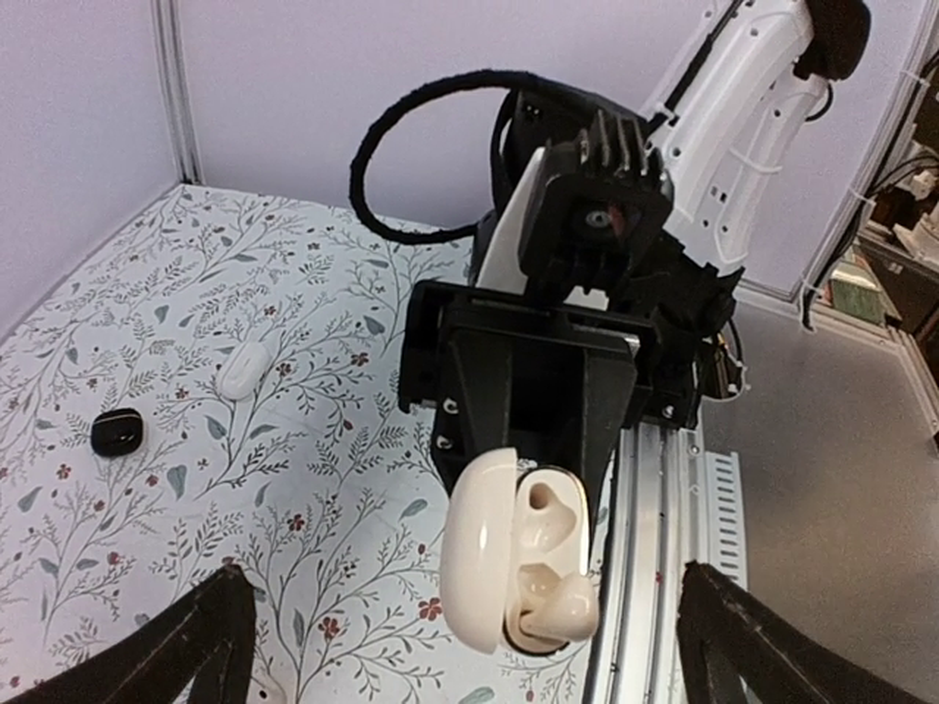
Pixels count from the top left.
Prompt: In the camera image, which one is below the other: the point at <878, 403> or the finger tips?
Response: the finger tips

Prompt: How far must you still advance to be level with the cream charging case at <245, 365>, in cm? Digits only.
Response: 32.2

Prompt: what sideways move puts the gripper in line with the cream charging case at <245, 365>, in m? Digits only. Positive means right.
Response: -0.206

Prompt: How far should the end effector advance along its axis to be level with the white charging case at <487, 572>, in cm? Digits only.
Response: 1.0

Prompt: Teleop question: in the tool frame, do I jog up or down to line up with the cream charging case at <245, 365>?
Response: down

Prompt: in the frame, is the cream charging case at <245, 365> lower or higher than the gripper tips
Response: higher

